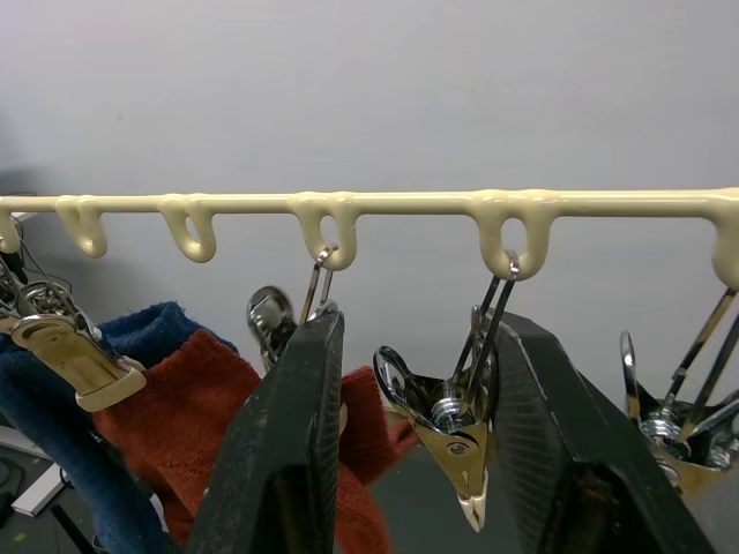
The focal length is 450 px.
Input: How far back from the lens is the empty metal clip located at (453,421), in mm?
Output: 101
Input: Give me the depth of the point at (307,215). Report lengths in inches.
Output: 4.2
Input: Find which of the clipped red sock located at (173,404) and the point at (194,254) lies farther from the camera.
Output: clipped red sock located at (173,404)
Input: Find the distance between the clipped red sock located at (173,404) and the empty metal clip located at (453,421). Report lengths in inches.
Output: 3.9
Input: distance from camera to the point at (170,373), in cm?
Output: 14.8
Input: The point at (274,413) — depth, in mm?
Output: 66
